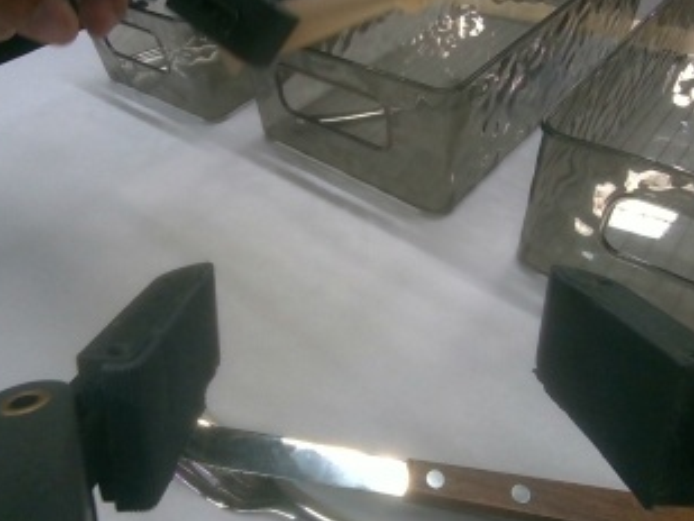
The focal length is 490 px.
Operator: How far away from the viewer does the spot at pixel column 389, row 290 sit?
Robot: 239mm
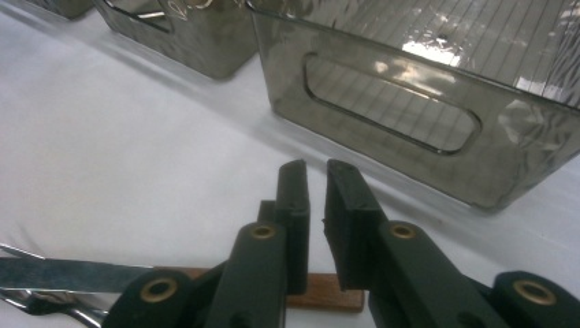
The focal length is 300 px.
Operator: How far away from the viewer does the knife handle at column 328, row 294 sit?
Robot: 130mm
